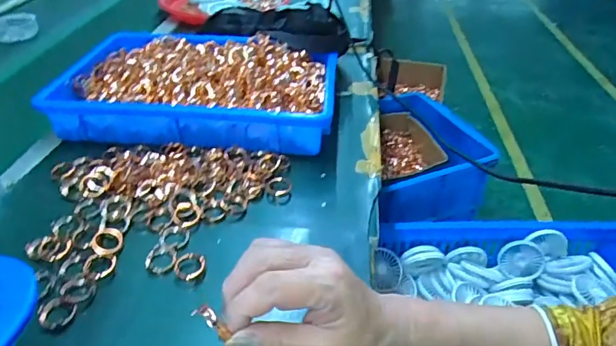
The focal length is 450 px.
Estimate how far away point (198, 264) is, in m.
0.405
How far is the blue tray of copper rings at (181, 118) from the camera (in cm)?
62.2
